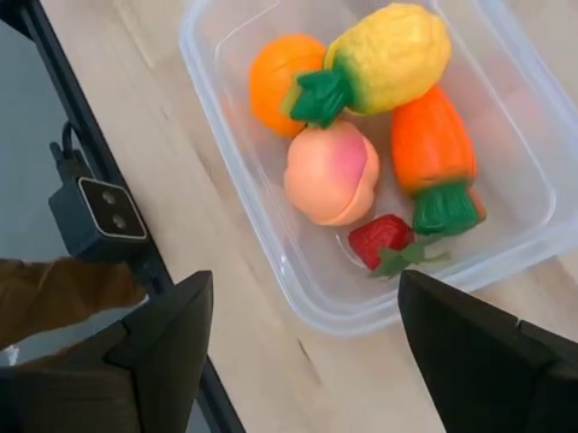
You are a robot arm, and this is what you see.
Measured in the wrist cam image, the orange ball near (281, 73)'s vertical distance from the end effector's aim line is 5.5 cm up.
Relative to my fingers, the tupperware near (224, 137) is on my left.
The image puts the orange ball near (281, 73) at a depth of 20.7 cm.
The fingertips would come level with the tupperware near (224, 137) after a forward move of 8.7 cm.
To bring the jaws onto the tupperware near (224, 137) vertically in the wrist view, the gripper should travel 2.7 cm up.
